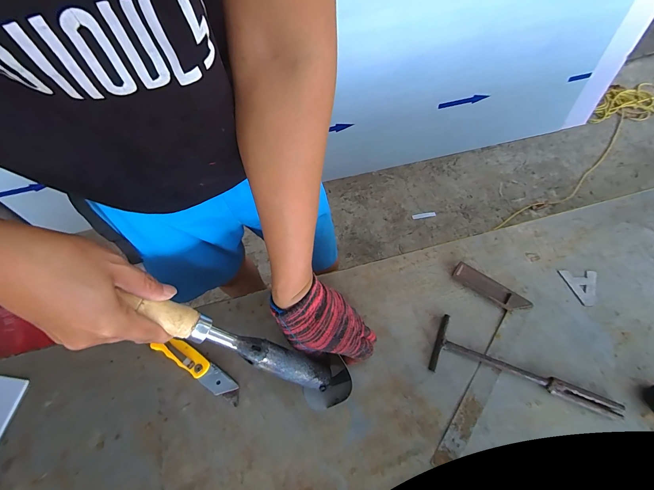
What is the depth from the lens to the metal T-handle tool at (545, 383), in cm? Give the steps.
Edges: (430, 357), (625, 407)
Real size across the view ~ 25.6 cm
Size in pixels = sqrt((625 - 430)**2 + (407 - 357)**2) = 201 px
Focal length ~ 320 px
Depth = focal length * real size / size in pixels = 320 * 25.6 / 201 = 40.8 cm
